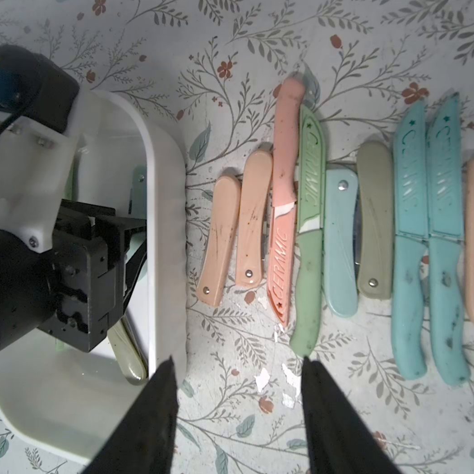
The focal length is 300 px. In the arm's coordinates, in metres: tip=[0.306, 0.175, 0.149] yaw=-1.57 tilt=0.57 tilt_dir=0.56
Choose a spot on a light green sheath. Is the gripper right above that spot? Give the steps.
Light green sheath: at (310, 174)
Spot straight below the gripper: (302, 283)
Error right in the picture ≈ 0.005 m
Error up in the picture ≈ 0.074 m
Picture right, in the arm's axes = (cos(yaw), sin(yaw)) = (cos(-1.57), sin(-1.57)) = (0.001, -1.000)
Picture up, in the arm's axes = (-sin(yaw), cos(yaw)) = (1.000, 0.001)
Move = error right * picture right + error up * picture up = 0.005 * (0.001, -1.000) + 0.074 * (1.000, 0.001) = (0.074, -0.005) m
New position = tip + move = (0.306, 0.175) + (0.074, -0.005) = (0.380, 0.170) m
Length of the move = sqrt(0.074^2 + (-0.005)^2) = 0.074 m
Lined up (within 0.02 m)? 0.074 >= 0.02, so no
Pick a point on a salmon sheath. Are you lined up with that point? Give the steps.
Salmon sheath: at (281, 267)
Spot straight below the gripper: (302, 283)
Error right in the picture ≈ -0.017 m
Error up in the picture ≈ 0.009 m
Picture right, in the arm's axes = (cos(yaw), sin(yaw)) = (cos(-1.57), sin(-1.57)) = (0.001, -1.000)
Picture up, in the arm's axes = (-sin(yaw), cos(yaw)) = (1.000, 0.001)
Move = error right * picture right + error up * picture up = -0.017 * (0.001, -1.000) + 0.009 * (1.000, 0.001) = (0.009, 0.017) m
New position = tip + move = (0.306, 0.175) + (0.009, 0.017) = (0.315, 0.192) m
Length of the move = sqrt(0.009^2 + 0.017^2) = 0.019 m
Lined up (within 0.02 m)? 0.019 < 0.02, so yes
